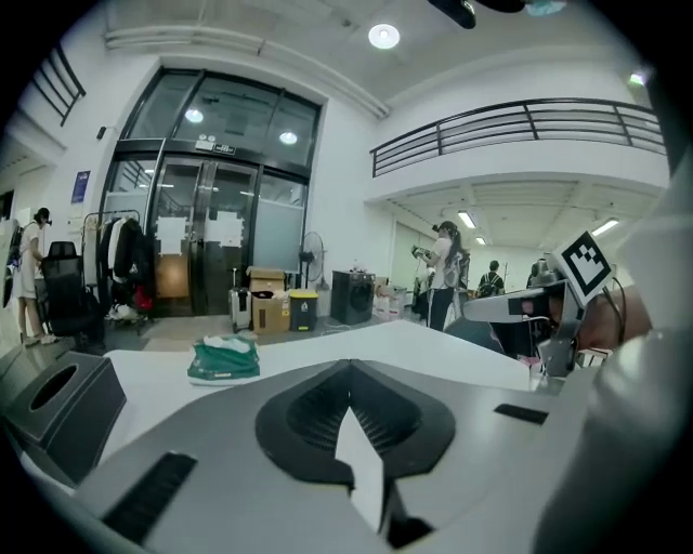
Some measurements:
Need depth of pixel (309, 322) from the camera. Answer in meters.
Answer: 2.24 meters
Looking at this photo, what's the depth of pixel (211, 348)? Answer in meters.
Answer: 0.28 meters
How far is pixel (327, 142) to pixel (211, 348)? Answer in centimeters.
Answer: 372 centimeters
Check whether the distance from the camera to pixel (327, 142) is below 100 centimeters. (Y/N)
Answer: N
